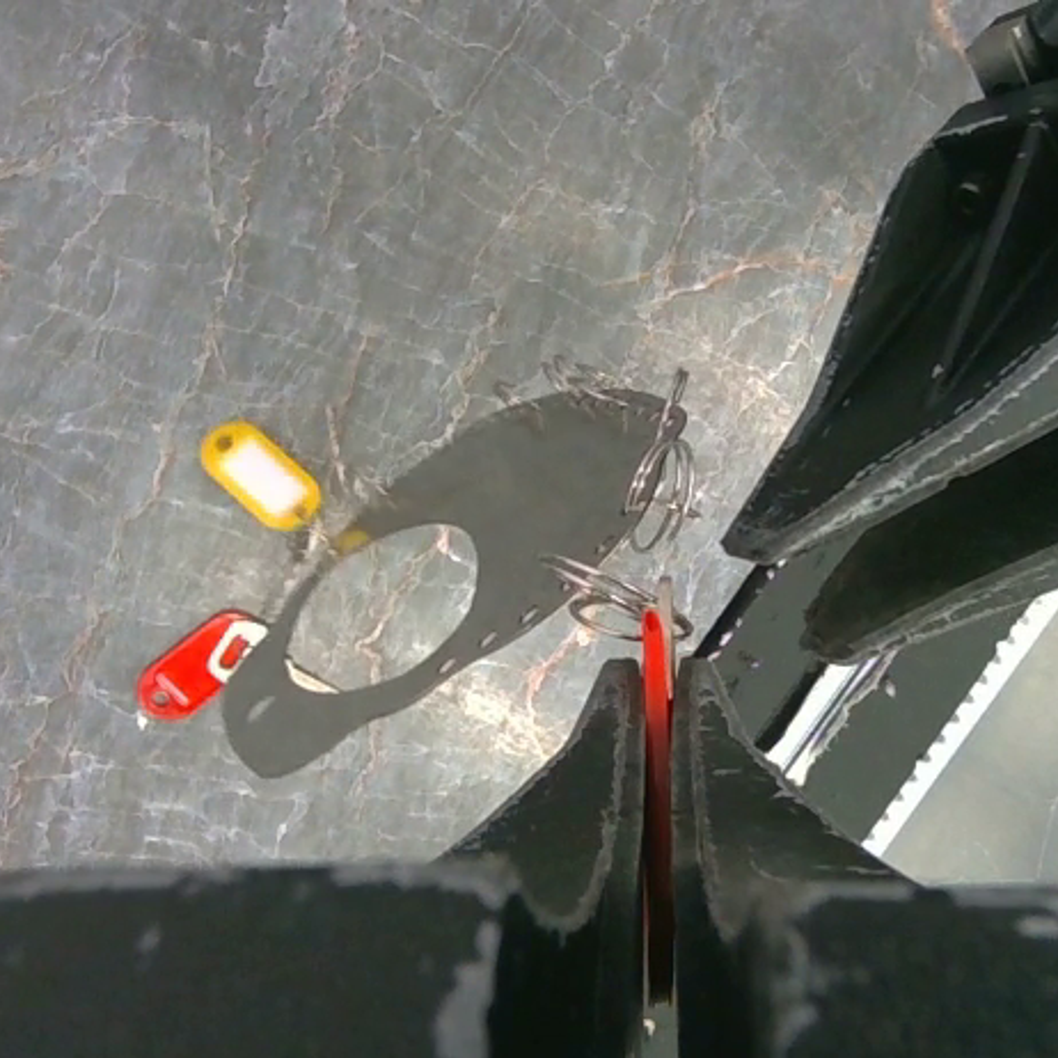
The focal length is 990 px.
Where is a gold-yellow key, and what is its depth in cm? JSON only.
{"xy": [250, 468], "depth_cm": 32.7}
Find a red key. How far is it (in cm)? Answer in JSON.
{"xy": [191, 669], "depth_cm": 34.9}
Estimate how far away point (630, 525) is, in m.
0.39
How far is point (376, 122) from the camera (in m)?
0.34
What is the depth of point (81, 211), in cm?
31.5
